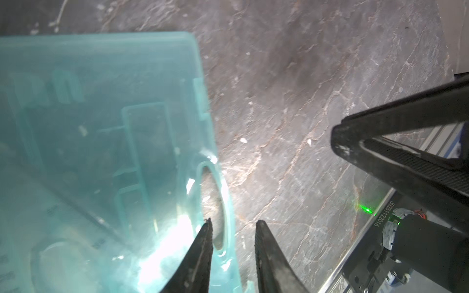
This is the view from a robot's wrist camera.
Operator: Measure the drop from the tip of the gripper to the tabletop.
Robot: 2.0 inches
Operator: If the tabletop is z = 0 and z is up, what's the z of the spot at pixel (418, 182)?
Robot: 4.0 inches
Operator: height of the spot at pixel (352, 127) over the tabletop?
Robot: 3.2 inches
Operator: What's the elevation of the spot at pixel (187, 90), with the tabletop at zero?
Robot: 0.0 inches
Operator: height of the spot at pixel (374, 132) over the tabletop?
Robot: 3.5 inches
